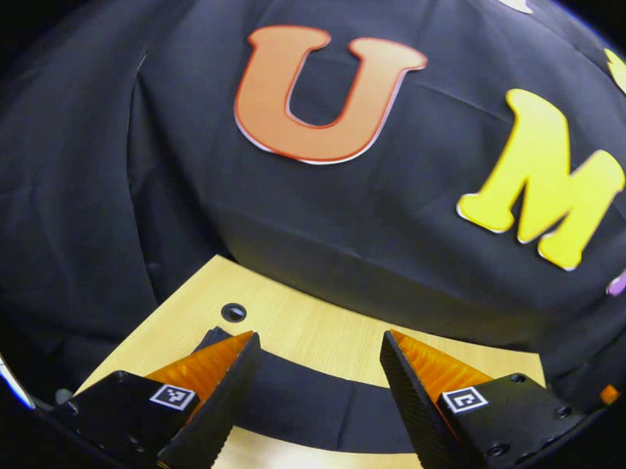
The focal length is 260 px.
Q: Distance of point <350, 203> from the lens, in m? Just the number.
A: 0.418
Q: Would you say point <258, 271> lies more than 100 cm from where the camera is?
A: No
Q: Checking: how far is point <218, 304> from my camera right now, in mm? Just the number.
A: 490
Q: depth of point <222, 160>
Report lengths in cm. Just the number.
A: 44.2
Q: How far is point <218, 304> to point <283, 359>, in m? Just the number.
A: 0.190
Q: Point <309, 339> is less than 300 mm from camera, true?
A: No
